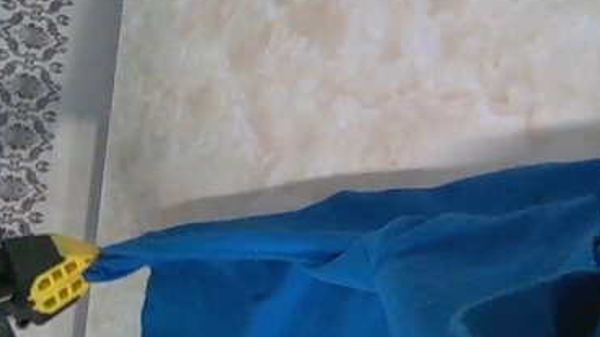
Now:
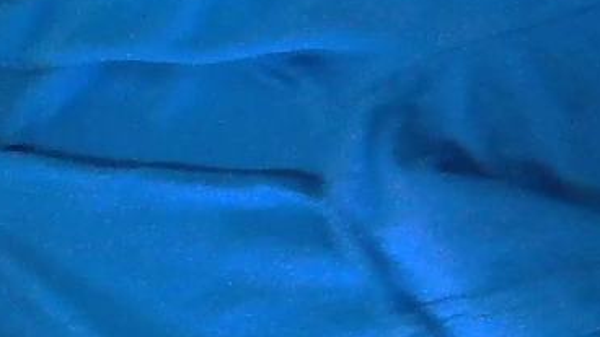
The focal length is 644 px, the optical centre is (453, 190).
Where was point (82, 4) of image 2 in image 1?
[258, 294]
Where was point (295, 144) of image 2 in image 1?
out of view
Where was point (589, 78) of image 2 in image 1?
out of view
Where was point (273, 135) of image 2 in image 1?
out of view
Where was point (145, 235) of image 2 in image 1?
out of view
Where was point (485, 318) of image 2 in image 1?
out of view
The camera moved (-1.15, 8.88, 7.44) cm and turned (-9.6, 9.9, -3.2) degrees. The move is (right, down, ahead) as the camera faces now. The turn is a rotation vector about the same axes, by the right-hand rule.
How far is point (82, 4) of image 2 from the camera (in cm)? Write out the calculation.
Match in image 1: (258, 294)
Lens distortion: small
Without the rotation = (258, 294) rotated by (9.6, -9.9, 3.2) degrees = (129, 174)
Shift in y = 174 - 4 = 170 px
Pixels from centre = 174 - 190 = -16 px
Depth = (focal length × move down - pixels from centre × move ahead) / shift = (644 × 8.88 - (-16) × 7.44) / 170 = (5718.72 - (-119.04)) / 170 = 5837.76 / 170 = 34.3 cm
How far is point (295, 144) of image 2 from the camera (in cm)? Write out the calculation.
Match in image 1: out of view, so can't triangulate
Estimated depth ≈ 26.4 cm
